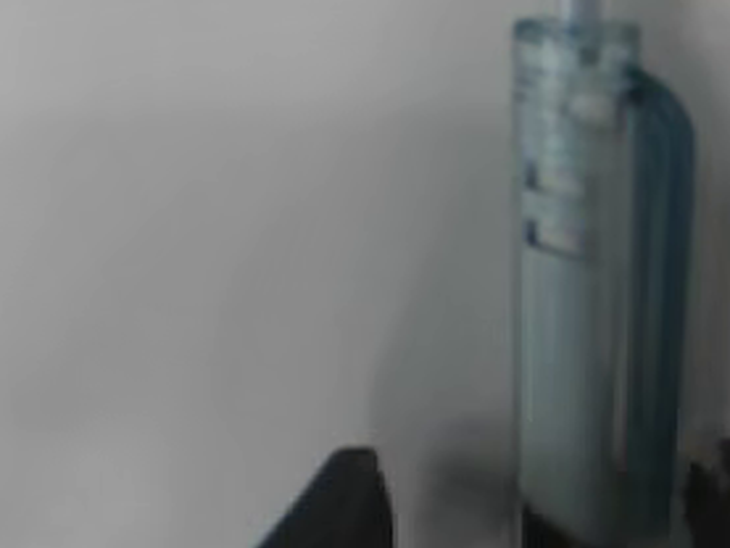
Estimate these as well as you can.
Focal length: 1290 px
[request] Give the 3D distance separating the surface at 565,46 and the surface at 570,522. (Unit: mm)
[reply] 42mm
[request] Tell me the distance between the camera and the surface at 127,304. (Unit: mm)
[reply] 129mm
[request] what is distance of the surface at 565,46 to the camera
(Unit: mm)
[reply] 104mm
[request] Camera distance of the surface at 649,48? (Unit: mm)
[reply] 113mm
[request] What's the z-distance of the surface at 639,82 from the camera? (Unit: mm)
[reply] 107mm
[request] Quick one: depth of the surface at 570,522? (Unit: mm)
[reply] 115mm
